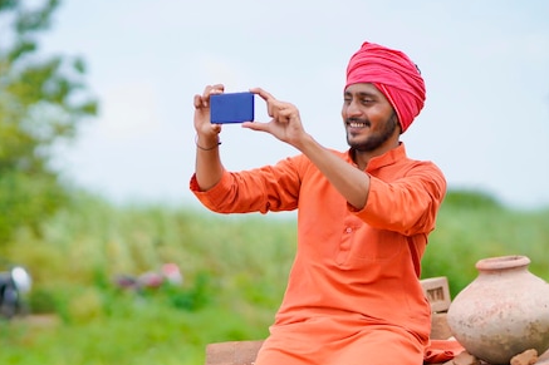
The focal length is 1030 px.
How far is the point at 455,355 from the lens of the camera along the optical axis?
422 cm

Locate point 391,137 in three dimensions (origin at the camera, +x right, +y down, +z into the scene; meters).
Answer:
(0.46, -0.18, 4.03)

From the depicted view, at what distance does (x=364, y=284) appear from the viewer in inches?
154

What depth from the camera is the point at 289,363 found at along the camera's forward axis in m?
3.80

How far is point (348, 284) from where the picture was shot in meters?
3.89

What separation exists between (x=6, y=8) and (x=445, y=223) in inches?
277

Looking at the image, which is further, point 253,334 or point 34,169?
point 34,169

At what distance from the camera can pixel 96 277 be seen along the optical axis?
13322mm

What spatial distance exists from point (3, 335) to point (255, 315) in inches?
109

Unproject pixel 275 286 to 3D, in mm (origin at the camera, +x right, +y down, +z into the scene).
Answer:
(16, 1309, 12979)

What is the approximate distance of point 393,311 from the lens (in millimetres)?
3907

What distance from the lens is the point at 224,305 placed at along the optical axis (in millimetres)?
12097

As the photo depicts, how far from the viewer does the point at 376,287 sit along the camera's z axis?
3911 mm

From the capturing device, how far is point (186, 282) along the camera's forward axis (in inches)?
544

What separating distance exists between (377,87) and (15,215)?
29.4ft

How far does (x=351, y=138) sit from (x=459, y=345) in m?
1.08

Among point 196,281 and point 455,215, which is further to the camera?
point 455,215

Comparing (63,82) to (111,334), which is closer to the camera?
(111,334)

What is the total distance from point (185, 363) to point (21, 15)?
316 inches

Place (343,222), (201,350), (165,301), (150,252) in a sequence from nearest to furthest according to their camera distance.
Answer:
(343,222) < (201,350) < (165,301) < (150,252)

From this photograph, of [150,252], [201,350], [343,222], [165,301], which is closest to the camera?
[343,222]

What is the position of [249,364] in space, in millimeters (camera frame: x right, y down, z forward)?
(-107, 775, 4405)

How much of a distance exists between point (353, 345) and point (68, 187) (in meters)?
10.7
